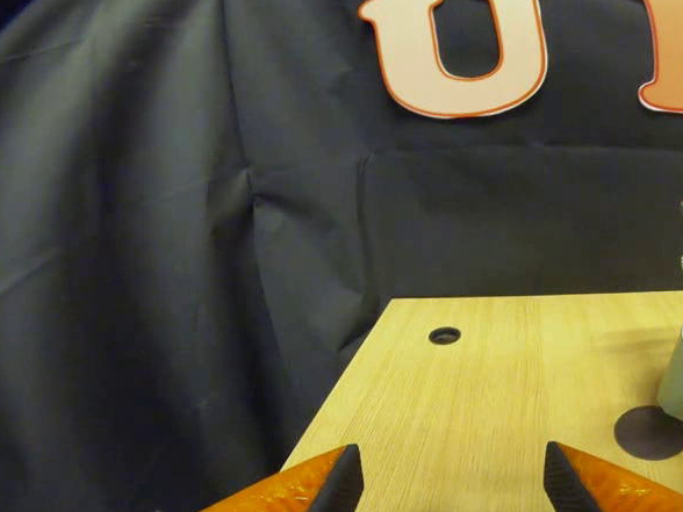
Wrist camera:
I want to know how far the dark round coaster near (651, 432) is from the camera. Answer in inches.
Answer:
Approximately 10.8 in.
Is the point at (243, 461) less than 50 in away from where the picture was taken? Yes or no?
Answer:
Yes.
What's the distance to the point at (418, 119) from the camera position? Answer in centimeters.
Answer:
Estimated at 59.8 cm.
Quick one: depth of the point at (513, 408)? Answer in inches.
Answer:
That's 16.0 in.
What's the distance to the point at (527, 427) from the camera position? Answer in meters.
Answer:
Around 0.365 m.
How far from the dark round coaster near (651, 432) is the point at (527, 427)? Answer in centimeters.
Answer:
Looks like 16.1 cm.
